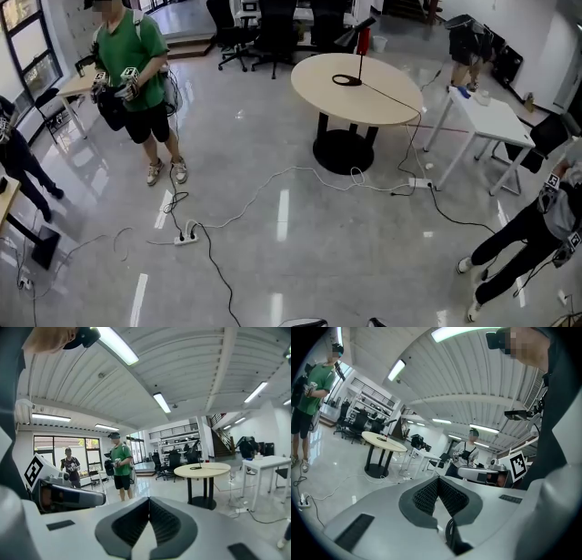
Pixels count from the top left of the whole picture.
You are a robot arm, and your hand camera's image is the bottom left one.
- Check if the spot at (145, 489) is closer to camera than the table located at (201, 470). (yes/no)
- No
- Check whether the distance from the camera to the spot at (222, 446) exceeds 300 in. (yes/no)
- No
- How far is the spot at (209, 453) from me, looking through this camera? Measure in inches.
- Looks like 189.9 in.
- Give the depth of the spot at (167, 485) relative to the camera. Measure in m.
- The spot at (167, 485) sits about 2.456 m away.
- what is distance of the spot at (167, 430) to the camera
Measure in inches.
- Around 244.4 in.
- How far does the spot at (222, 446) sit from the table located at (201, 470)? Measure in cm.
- Estimated: 623.2 cm.
